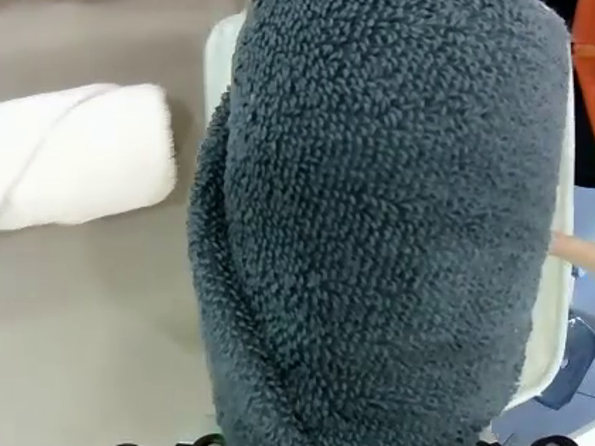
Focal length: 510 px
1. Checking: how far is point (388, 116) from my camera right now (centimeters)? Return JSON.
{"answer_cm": 8}
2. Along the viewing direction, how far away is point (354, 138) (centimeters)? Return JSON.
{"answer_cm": 8}
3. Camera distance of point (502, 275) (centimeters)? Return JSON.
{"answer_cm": 9}
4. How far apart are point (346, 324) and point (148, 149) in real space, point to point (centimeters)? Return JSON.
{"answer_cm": 21}
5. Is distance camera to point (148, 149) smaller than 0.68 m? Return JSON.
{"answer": true}
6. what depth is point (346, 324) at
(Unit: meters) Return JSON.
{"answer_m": 0.09}
